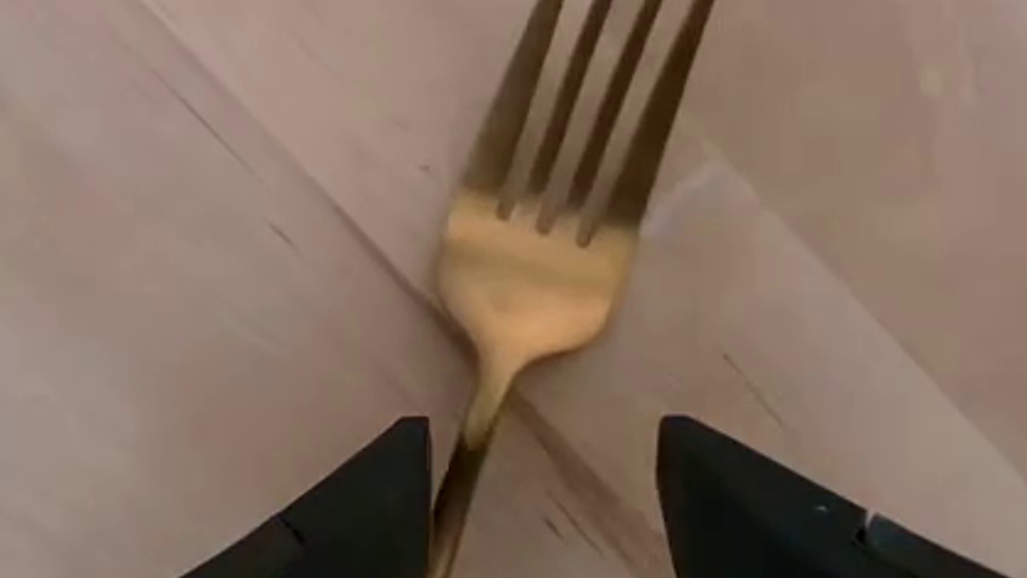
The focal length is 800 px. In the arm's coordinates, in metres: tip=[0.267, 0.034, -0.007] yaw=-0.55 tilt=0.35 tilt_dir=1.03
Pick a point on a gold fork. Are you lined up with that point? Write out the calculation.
Gold fork: pixel (550, 231)
Spot straight below the gripper: (555, 437)
Error right in the picture ≈ -0.001 m
Error up in the picture ≈ 0.029 m
Picture right, in the arm's axes = (cos(yaw), sin(yaw)) = (cos(-0.55), sin(-0.55)) = (0.853, -0.523)
Picture up, in the arm's axes = (-sin(yaw), cos(yaw)) = (0.523, 0.853)
Move = error right × picture right + error up × picture up = -0.001 × (0.853, -0.523) + 0.029 × (0.523, 0.853) = (0.014, 0.025) m
Goal = tip + move = (0.267, 0.034) + (0.014, 0.025) = (0.281, 0.059) m
Length of the move = √(0.014² + 0.025²) = 0.029 m
Lined up (within 0.02 m)? 0.029 ≥ 0.02, so no
